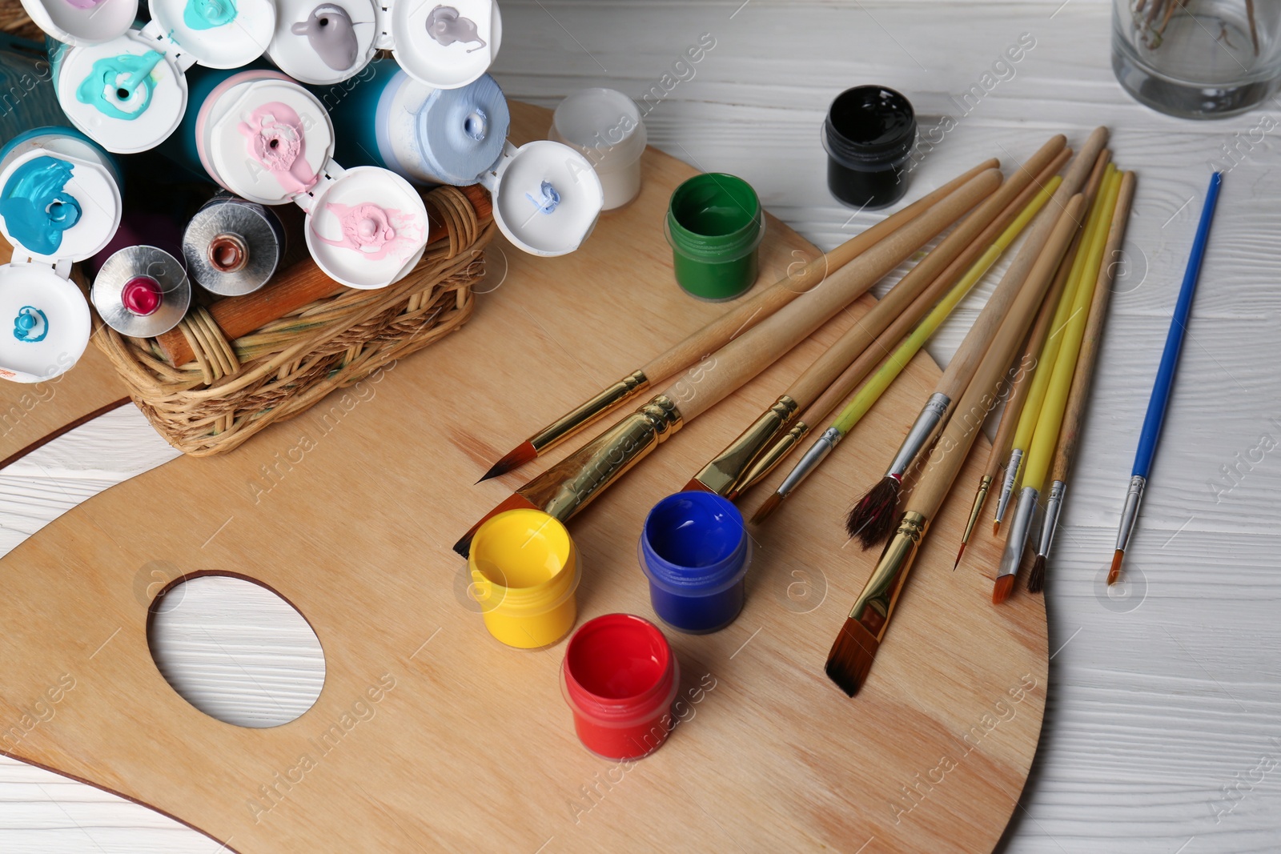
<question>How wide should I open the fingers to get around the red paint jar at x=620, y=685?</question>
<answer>3.1 cm</answer>
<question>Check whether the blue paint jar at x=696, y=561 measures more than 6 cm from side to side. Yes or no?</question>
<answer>no</answer>
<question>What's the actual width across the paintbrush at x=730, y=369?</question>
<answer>1.2 cm</answer>
